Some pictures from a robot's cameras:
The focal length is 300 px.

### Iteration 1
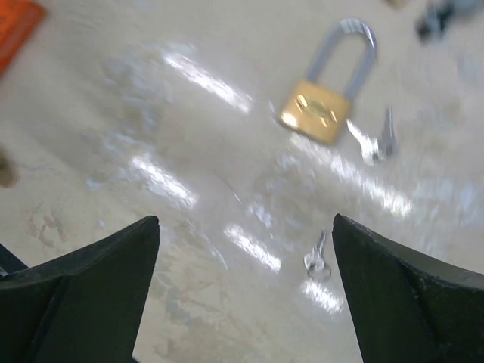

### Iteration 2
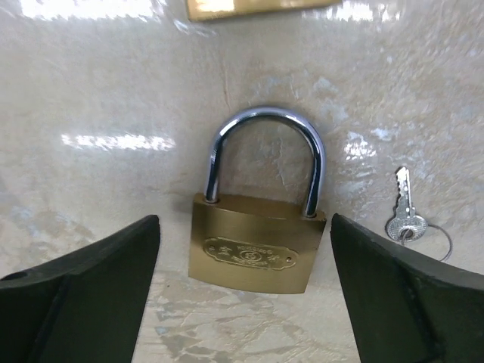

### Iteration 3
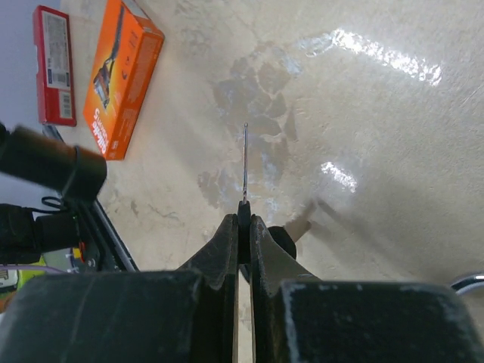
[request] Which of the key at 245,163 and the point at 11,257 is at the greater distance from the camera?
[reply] In terms of distance to the camera, between the key at 245,163 and the point at 11,257 the larger belongs to the point at 11,257.
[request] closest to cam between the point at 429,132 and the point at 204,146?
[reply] Comparing the point at 429,132 with the point at 204,146, the nearer to the camera is the point at 429,132.
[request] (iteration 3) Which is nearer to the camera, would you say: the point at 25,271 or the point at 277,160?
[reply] Between the point at 25,271 and the point at 277,160, the one that comes first in depth is the point at 277,160.
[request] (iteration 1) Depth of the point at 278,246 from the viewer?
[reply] Looking through the camera, the point at 278,246 is about 304 millimeters away.
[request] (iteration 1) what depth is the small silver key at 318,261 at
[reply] The small silver key at 318,261 sits 296 millimeters from the camera.
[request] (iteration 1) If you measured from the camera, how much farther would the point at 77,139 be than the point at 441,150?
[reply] The point at 77,139 is farther from the camera than the point at 441,150 by 79 millimeters.
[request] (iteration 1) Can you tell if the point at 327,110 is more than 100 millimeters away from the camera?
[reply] yes
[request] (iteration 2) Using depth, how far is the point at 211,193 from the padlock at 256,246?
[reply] A string stretched from the point at 211,193 to the padlock at 256,246 would measure 35 millimeters.
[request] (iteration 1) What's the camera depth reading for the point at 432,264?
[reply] The distance from the camera to the point at 432,264 is 84 millimeters.
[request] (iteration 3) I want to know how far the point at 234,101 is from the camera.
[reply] Measured from the camera, the point at 234,101 is 242 millimeters away.
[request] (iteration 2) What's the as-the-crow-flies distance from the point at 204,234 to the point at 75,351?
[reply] Taking depth into account, the point at 204,234 and the point at 75,351 are 79 millimeters apart.
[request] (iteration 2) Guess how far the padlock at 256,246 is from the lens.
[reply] The z-distance from the camera to the padlock at 256,246 is 150 millimeters.
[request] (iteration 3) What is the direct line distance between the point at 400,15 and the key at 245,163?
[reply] The key at 245,163 lies at a distance from the point at 400,15 of about 137 millimeters.
